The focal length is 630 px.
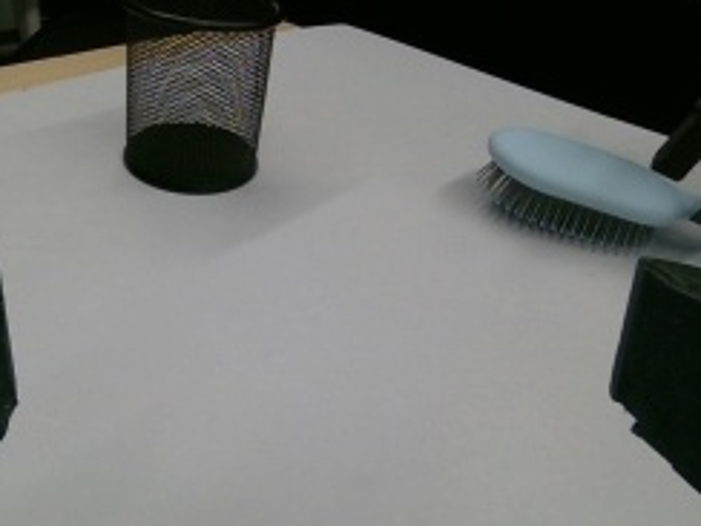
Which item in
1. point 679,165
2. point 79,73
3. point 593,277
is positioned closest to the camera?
point 593,277

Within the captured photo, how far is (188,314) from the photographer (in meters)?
0.271

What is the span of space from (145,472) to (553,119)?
1.586ft

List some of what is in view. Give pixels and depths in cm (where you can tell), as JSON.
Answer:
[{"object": "blue hairbrush", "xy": [596, 191], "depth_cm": 37.6}, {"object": "mesh cup", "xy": [196, 81]}]

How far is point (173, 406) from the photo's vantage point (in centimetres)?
22.8

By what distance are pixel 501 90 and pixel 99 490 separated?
20.81 inches

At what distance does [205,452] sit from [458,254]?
0.195 m

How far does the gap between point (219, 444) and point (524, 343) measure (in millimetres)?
156

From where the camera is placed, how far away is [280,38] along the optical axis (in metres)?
0.629

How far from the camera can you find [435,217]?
389 mm

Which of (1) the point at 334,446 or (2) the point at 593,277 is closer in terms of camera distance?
(1) the point at 334,446

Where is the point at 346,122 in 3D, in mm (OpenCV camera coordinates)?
(-5, -107, 482)

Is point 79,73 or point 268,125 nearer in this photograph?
point 268,125

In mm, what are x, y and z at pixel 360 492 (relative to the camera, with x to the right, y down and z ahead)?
(3, 80, 216)

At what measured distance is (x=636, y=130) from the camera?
0.589 m

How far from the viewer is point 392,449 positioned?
23.5 cm

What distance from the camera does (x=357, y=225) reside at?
0.363 metres

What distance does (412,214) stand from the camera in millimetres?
385
